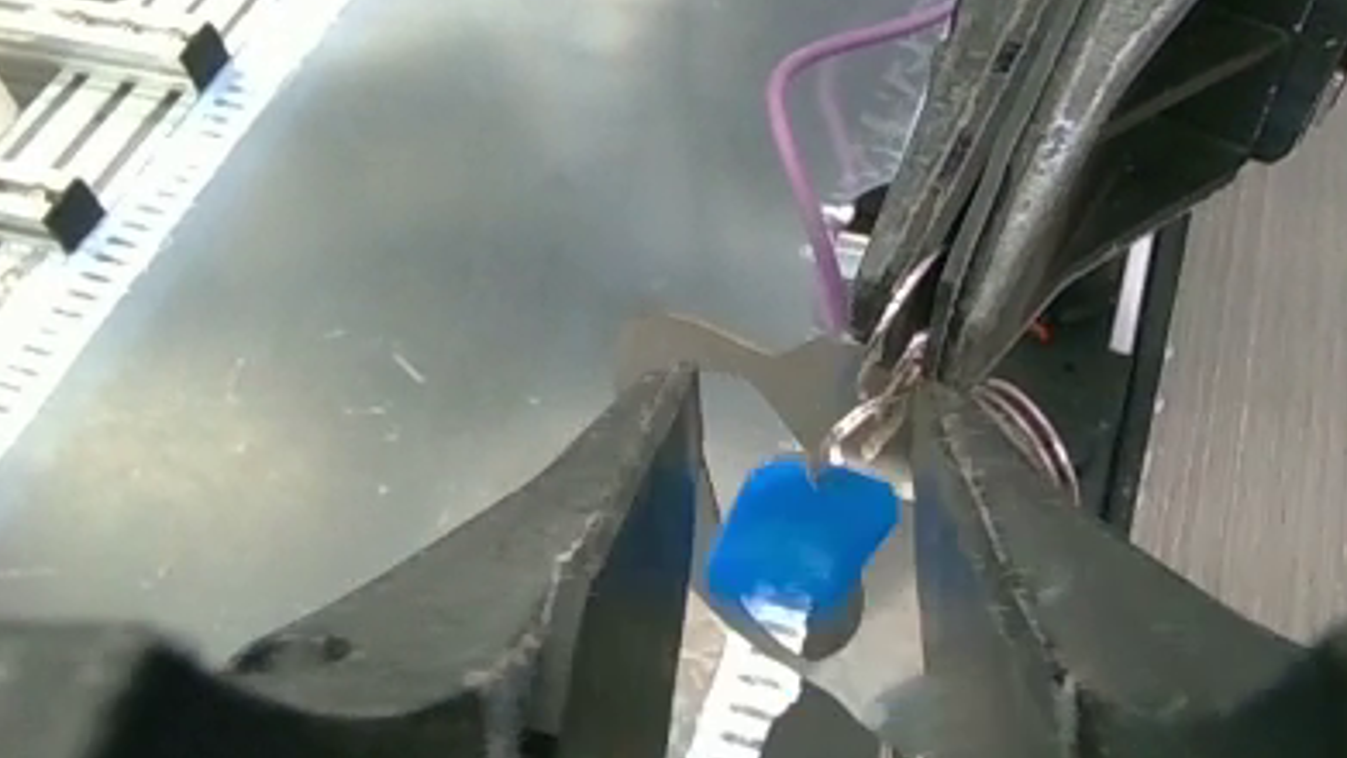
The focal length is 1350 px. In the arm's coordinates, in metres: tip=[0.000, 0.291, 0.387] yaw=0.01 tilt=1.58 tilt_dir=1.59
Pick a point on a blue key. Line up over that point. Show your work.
Blue key: at (800, 532)
Spot straight below the gripper: (806, 508)
Gap right in the image ≈ -0.001 m
Gap up in the image ≈ -0.002 m
Image right, in the arm's axes = (cos(yaw), sin(yaw)) = (cos(0.01), sin(0.01)) = (1.000, 0.010)
Image up, in the arm's axes = (-sin(yaw), cos(yaw)) = (-0.010, 1.000)
Move = gap right × image right + gap up × image up = -0.001 × (1.000, 0.010) + (-0.002) × (-0.010, 1.000) = (-0.001, -0.002) m
Goal = tip + move = (0.000, 0.291) + (-0.001, -0.002) = (-0.001, 0.289) m
Length of the move = √((-0.001)² + (-0.002)²) = 0.002 m
Already lined up (within 0.02 m)? 0.002 < 0.02, so yes
